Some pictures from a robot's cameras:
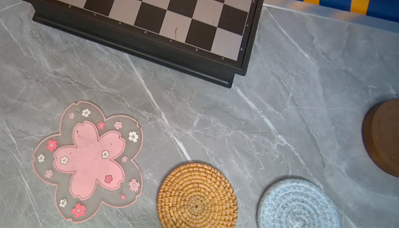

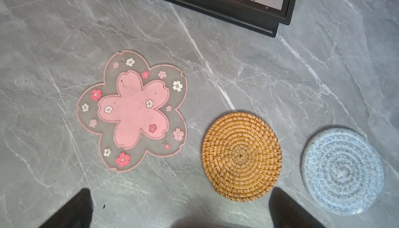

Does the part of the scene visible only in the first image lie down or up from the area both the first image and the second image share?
up

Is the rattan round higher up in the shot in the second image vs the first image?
yes

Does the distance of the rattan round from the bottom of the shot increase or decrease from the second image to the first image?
decrease

